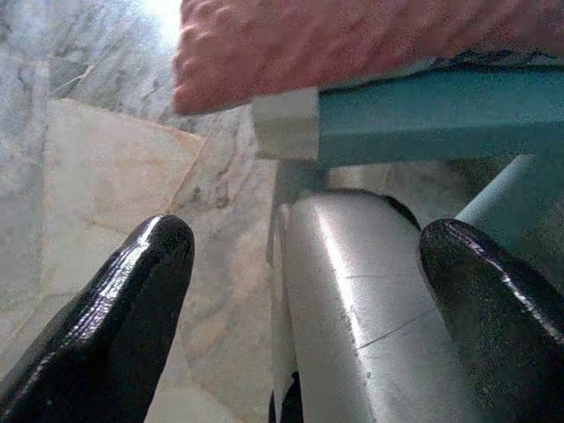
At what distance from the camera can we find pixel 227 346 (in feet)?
1.640

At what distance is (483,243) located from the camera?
80 millimetres

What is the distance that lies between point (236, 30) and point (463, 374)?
230 mm

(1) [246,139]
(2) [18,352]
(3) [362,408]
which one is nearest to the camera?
(3) [362,408]

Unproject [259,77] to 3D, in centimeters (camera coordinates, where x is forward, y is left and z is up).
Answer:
(24.1, 1.8, 9.1)

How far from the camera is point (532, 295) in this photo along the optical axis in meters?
0.065

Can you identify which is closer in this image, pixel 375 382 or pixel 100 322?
pixel 100 322

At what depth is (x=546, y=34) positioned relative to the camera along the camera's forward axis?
0.239 meters

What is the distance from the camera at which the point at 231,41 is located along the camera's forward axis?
23.7 centimetres

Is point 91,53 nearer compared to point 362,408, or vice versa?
point 362,408

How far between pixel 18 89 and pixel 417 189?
33.03 inches

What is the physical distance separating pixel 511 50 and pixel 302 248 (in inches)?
8.28

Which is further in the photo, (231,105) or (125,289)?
(231,105)

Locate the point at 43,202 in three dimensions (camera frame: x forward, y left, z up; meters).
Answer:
(0.631, 0.431, 0.018)

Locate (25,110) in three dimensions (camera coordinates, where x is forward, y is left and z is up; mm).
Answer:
(731, 537, 209)

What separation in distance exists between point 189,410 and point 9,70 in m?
0.816

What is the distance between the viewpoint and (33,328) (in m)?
0.533

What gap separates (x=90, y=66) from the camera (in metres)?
0.781

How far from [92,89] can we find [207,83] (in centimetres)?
64.3

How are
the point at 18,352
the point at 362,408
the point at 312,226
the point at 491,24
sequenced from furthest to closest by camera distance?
the point at 18,352
the point at 491,24
the point at 312,226
the point at 362,408

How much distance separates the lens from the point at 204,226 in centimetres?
59.4

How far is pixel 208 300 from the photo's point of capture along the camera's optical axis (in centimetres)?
53.3

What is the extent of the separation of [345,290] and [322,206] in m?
0.076
